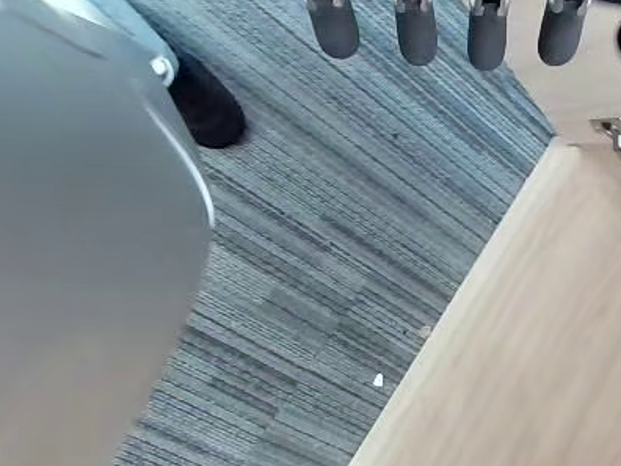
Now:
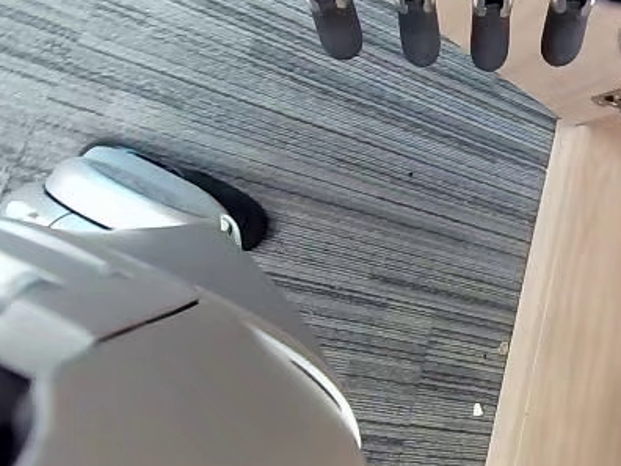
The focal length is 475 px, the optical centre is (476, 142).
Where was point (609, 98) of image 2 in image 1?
[606, 125]
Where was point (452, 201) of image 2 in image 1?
[425, 175]
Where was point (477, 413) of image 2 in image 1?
[377, 383]
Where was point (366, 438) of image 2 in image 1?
[262, 366]
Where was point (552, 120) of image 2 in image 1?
[549, 134]
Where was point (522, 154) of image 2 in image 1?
[509, 156]
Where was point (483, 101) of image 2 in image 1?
[489, 92]
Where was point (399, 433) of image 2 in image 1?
[295, 374]
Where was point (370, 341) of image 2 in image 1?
[300, 277]
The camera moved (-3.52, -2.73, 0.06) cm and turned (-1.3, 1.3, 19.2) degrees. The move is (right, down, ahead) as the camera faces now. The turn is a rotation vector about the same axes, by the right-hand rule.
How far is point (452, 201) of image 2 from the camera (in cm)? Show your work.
In image 1: (425, 175)
Lens distortion: small
Corrected for the turn = (425, 175) rotated by (1.3, -1.3, -19.2) degrees = (426, 181)
Shift in x = 426 − 452 = -26 px
Pixels from centre = 426 − 476 = -50 px
Depth = (focal length × move right − pixels from centre × move ahead) / shift = (475 × (-3.52) − (-50) × 0.06) / (-26) = (-1672 − (-3)) / (-26) = -1669 / (-26) = 64.2 cm
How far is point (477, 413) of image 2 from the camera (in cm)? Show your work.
In image 1: (377, 383)
Lens distortion: small
Corrected for the turn = (377, 383) rotated by (1.3, -1.3, -19.2) degrees = (450, 391)
Shift in x = 450 − 477 = -27 px
Pixels from centre = 450 − 476 = -26 px
Depth = (focal length × move right − pixels from centre × move ahead) / shift = (475 × (-3.52) − (-26) × 0.06) / (-27) = (-1672 − (-1.56)) / (-27) = -1670.44 / (-27) = 61.9 cm
